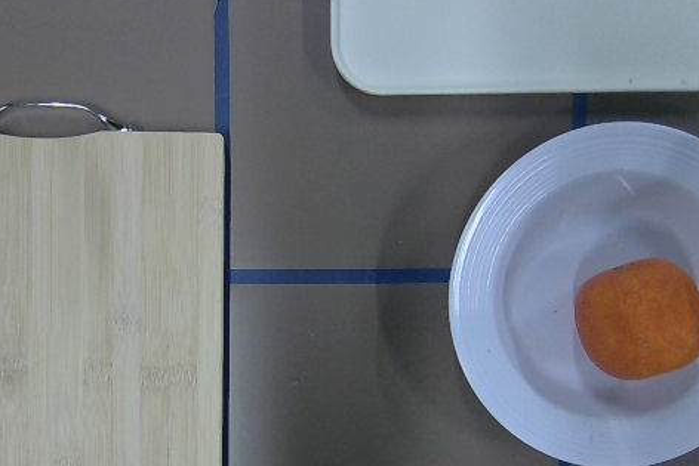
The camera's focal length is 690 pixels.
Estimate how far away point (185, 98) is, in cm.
45.6
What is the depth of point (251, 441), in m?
0.474
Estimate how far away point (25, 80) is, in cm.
45.4
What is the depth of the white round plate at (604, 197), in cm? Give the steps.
Physical size ≈ 21.7 cm
Edge pixels: (591, 126), (591, 465)
Apparent size = 465 - 126 = 339 px
Distance = focal length * physical size / apparent size = 690 * 21.7 / 339 = 44.2 cm
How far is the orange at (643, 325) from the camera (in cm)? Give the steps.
Physical size ≈ 6.8 cm
Edge pixels: (623, 266), (660, 374)
Apparent size = sqrt((660 - 623)^2 + (374 - 266)^2) = 114 px
Distance = focal length * physical size / apparent size = 690 * 6.8 / 114 = 41.2 cm
